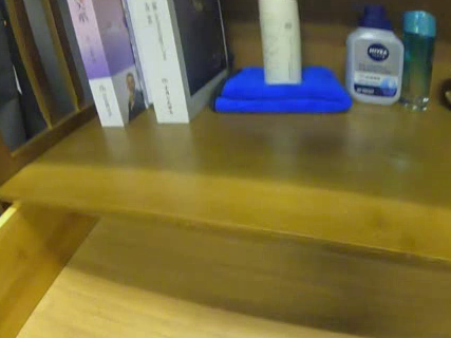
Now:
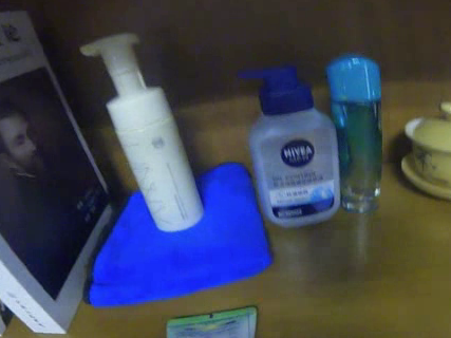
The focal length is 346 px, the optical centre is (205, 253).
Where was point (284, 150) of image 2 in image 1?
[370, 48]
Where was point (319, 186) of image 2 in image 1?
[388, 77]
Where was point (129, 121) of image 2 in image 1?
[271, 10]
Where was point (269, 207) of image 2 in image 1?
[353, 83]
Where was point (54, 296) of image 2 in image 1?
[191, 94]
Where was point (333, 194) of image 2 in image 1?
[396, 87]
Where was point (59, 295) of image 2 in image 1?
[194, 95]
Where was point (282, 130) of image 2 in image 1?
[371, 36]
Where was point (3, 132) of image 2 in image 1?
out of view
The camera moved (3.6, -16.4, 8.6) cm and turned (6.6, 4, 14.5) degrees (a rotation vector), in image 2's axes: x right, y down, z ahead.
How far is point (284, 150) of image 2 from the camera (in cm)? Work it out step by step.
Match in image 1: (370, 48)
Lens distortion: too large to triangulate
Estimated depth ~ 21.6 cm
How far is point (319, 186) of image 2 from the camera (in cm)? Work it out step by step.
Match in image 1: (388, 77)
Lens distortion: too large to triangulate
Estimated depth ~ 23.7 cm
